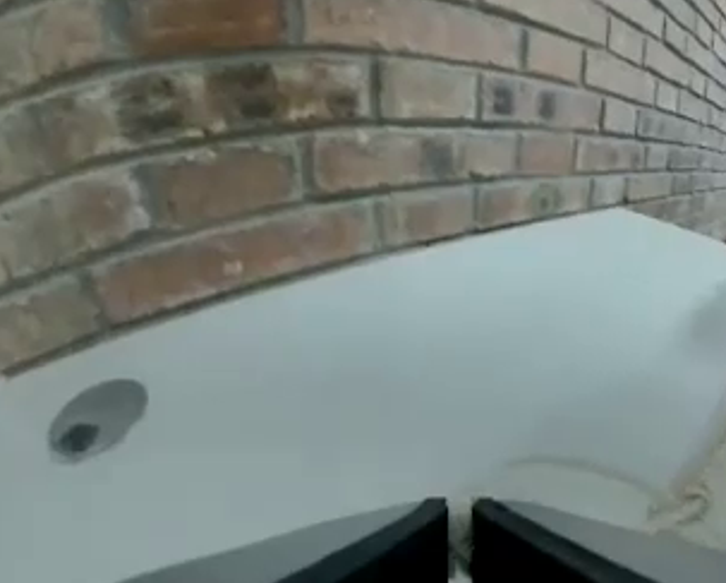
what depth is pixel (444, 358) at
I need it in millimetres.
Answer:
204 millimetres
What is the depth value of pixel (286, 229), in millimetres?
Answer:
300 millimetres
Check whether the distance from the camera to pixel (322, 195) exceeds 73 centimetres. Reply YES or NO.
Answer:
NO
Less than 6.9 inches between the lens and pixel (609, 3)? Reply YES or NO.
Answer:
NO
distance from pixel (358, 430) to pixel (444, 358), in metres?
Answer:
0.069 metres
